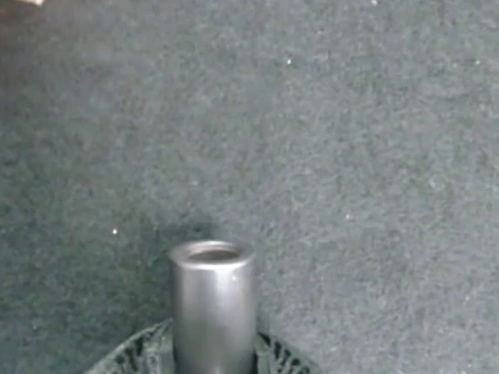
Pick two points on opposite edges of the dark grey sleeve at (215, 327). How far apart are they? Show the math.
True size ≈ 1.8 cm
Edge pixels: (173, 330), (256, 326)
Apparent size = √((256 − 173)² + (330 − 326)²) = 83 px
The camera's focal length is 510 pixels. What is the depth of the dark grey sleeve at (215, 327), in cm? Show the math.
Distance = focal length × true size / apparent size = 510 × 1.8 / 83 = 11.1 cm
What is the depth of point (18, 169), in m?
0.130
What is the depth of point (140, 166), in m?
0.132
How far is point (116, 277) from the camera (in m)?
0.128
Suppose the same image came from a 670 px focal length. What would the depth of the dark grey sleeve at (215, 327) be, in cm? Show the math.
Distance = focal length × true size / apparent size = 670 × 1.8 / 83 = 14.5 cm
